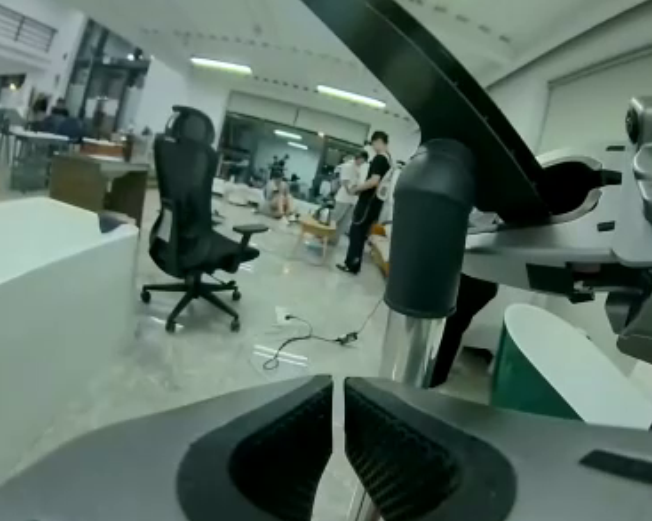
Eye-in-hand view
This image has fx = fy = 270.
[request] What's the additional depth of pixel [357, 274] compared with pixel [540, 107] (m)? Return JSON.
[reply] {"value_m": 1.34}
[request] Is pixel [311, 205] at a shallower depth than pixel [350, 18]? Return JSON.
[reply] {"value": false}
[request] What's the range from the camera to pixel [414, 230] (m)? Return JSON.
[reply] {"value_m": 0.11}
